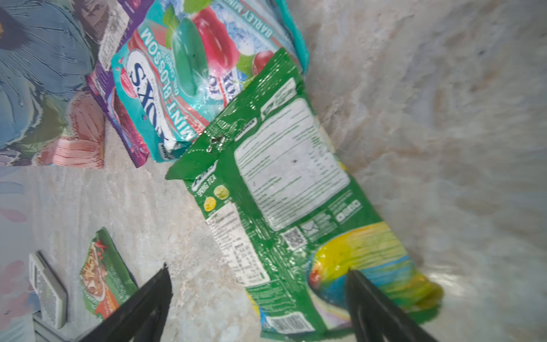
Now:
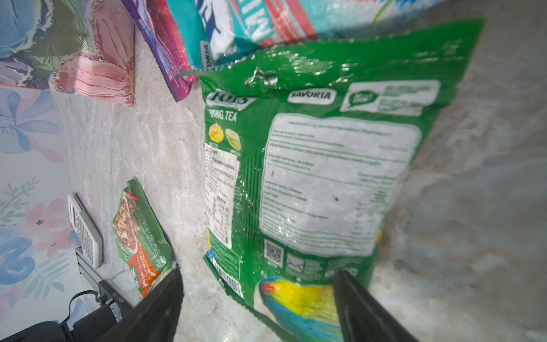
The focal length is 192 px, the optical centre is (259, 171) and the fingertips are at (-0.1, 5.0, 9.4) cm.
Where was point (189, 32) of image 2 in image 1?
[149, 139]
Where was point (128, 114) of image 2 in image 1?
[98, 174]
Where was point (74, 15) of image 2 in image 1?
[58, 113]
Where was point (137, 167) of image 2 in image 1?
[105, 218]
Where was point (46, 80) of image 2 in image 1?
[29, 159]
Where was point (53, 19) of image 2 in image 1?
[42, 119]
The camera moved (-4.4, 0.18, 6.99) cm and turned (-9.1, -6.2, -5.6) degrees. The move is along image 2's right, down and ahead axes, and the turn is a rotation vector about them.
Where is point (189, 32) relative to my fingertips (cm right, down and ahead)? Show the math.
In image 1: (149, 139)
Lens distortion: small, but non-square pixels can throw off triangulation
Depth: about 10.8 cm
Right of the camera: about -3.9 cm
Down from the camera: about -7.3 cm
From the fingertips = (right, down, depth) - fingertips = (-3.9, -7.3, 10.8) - (-0.1, 5.0, 9.4) = (-3.8, -12.3, 1.4) cm
Is that point where the fingertips would close? no
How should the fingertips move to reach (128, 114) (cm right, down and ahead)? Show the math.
In image 1: (98, 174)
Lens distortion: small, but non-square pixels can throw off triangulation
Depth: about 24.6 cm
Right of the camera: about -16.7 cm
Down from the camera: about -6.8 cm
From the fingertips = (right, down, depth) - fingertips = (-16.7, -6.8, 24.6) - (-0.1, 5.0, 9.4) = (-16.6, -11.8, 15.2) cm
Is that point where the fingertips would close? no
